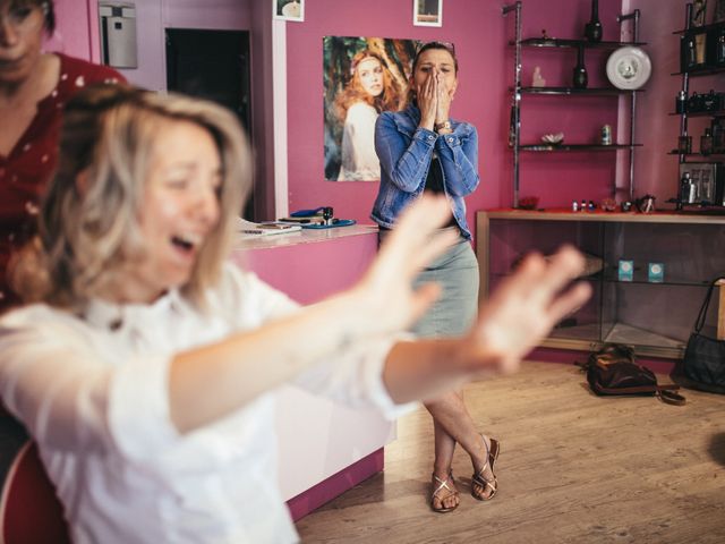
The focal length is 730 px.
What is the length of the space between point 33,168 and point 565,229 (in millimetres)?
4022

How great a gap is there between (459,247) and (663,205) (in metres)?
2.82

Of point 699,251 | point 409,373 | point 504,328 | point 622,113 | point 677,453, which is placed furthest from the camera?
point 622,113

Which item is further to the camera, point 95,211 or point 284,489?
point 284,489

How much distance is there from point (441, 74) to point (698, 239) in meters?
2.39

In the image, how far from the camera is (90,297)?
2.82ft

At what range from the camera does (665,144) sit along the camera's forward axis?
4.89 meters

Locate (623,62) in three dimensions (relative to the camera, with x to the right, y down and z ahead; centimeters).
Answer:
(175, -140, 487)

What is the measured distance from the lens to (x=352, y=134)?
4.61 m

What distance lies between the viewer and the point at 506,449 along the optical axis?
321 centimetres

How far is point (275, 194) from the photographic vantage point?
4562 millimetres

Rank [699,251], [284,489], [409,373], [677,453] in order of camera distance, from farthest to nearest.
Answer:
1. [699,251]
2. [677,453]
3. [284,489]
4. [409,373]

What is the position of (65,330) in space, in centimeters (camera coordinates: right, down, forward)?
(-34, 7, 84)

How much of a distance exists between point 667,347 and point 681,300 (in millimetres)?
304

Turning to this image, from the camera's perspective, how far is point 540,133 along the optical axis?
505cm

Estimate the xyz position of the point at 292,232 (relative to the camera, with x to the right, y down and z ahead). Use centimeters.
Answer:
(-26, -14, 268)

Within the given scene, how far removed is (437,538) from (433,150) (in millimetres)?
1368

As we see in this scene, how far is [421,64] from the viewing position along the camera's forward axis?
277cm

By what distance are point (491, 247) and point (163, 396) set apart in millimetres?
4191

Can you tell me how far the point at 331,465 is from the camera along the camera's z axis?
2645mm

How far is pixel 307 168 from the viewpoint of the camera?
4.58 meters

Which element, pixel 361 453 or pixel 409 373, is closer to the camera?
pixel 409 373

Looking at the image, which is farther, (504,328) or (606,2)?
(606,2)
